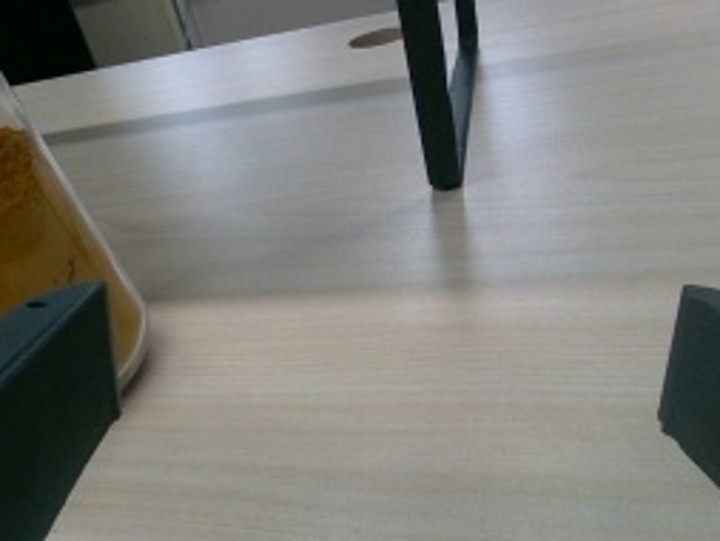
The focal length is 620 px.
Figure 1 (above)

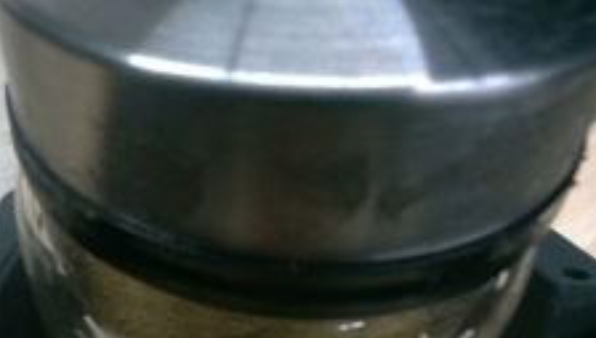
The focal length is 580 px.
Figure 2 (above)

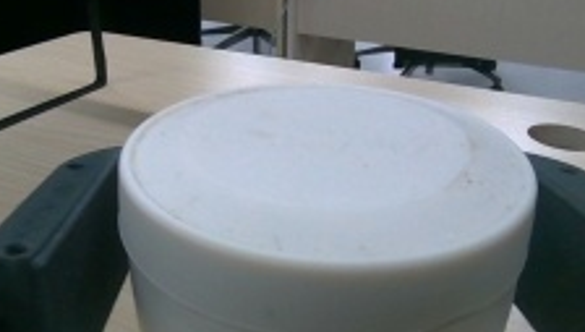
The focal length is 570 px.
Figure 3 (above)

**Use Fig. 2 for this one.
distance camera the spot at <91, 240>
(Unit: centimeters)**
5.7 centimeters.

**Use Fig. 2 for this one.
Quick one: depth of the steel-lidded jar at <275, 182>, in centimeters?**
5.0 centimeters.

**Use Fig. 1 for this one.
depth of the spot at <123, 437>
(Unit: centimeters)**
14.2 centimeters.

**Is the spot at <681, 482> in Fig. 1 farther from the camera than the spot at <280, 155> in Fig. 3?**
Yes.

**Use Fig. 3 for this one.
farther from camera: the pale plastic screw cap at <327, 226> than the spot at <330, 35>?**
No.

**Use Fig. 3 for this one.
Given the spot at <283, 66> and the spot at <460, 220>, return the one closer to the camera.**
The spot at <460, 220>.

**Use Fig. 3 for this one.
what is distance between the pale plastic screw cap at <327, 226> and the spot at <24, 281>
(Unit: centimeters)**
3.7 centimeters.

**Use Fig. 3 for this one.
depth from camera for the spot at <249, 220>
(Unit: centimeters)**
6.8 centimeters.

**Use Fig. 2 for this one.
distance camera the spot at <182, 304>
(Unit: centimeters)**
5.8 centimeters.

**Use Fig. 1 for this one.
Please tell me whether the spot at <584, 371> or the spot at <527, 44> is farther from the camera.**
The spot at <527, 44>.

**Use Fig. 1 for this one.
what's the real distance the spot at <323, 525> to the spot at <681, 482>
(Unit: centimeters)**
6.3 centimeters.

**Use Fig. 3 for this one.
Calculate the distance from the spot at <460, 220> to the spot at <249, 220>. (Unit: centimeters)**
2.6 centimeters.

